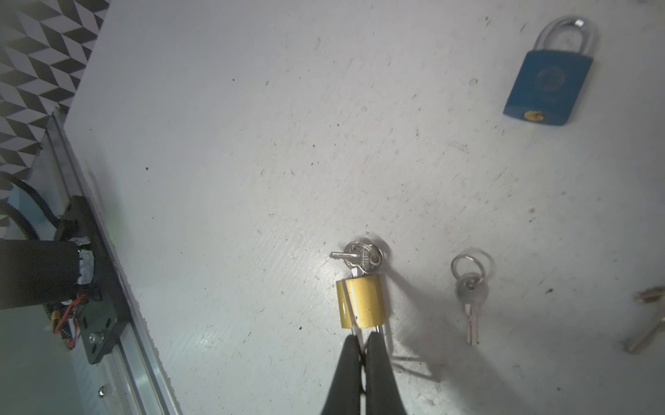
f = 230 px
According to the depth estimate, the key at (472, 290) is 110 millimetres from the camera.
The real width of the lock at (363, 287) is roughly 24 millimetres.
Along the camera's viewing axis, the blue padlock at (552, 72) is 98 millimetres out.
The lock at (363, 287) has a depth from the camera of 122 millimetres.
